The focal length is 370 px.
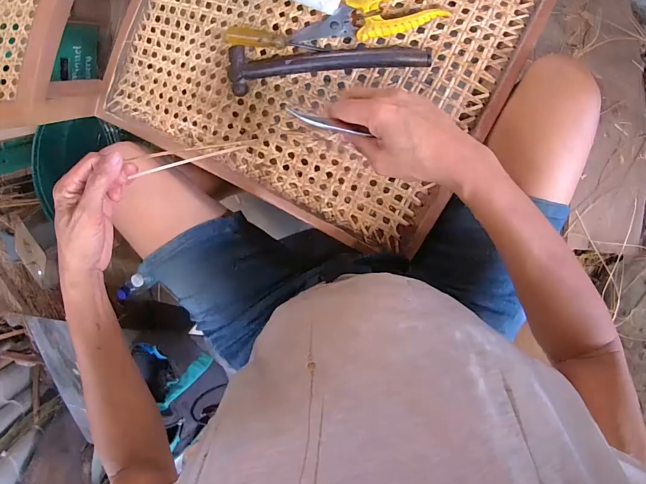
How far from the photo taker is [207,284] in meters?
0.451

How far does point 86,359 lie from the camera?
28.6cm

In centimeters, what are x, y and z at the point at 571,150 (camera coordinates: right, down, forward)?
(25.3, -9.9, 31.0)

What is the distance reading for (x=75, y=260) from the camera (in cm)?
27.3

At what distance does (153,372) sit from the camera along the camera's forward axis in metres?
0.741

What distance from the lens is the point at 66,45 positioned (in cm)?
77.8

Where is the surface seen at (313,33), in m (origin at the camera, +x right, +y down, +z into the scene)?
(-0.009, -0.231, 0.364)

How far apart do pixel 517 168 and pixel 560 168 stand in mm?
48

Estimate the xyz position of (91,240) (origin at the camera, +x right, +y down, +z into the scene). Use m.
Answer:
(-0.197, -0.005, 0.274)

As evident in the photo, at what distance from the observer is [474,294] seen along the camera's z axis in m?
0.407

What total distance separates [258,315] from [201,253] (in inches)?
4.22

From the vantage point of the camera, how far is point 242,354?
18.58 inches

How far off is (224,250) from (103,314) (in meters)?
0.180

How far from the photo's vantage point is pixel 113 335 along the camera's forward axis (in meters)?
0.315

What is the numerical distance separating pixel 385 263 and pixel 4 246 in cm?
206.8

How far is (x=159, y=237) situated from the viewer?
0.459 m
